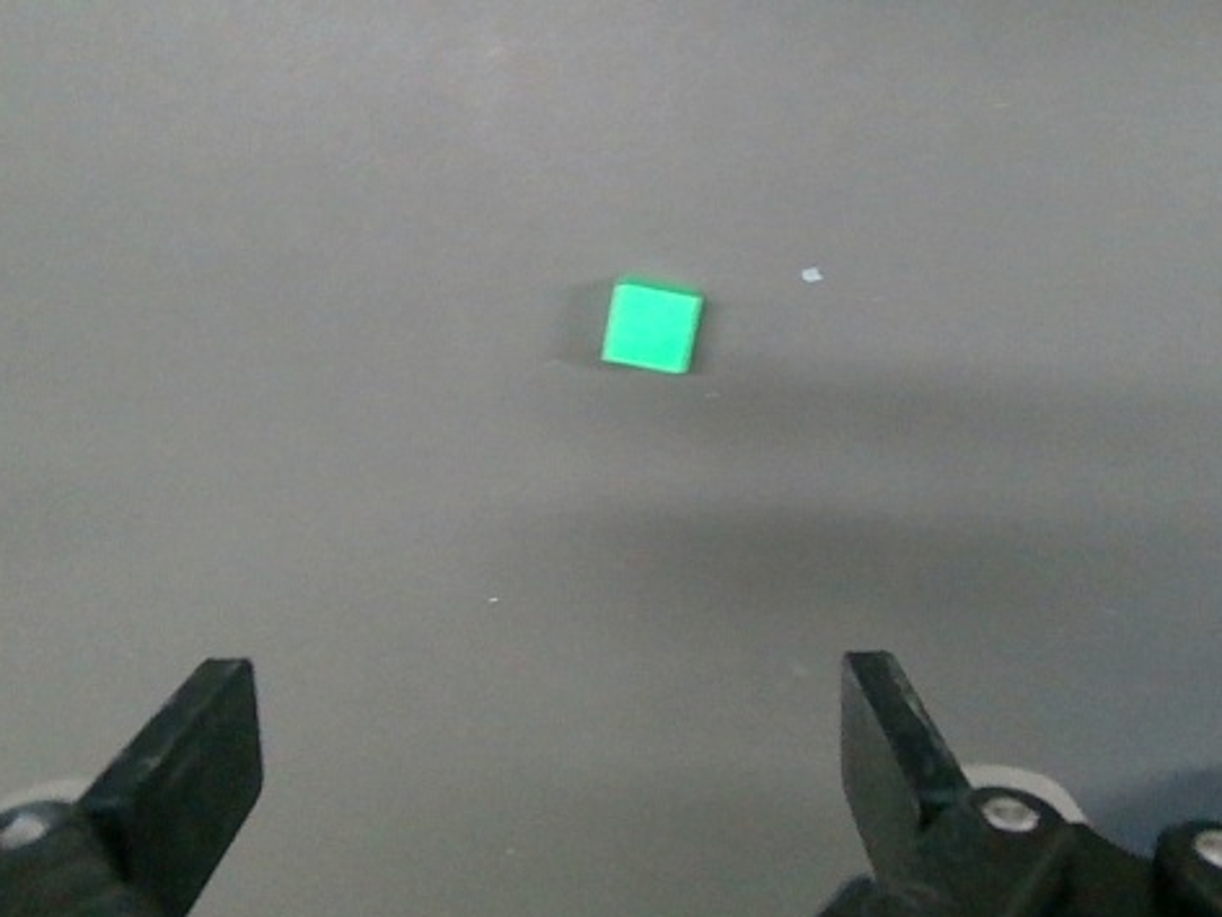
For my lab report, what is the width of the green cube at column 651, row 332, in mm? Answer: Around 40 mm
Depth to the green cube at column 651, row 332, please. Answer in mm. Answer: Around 456 mm
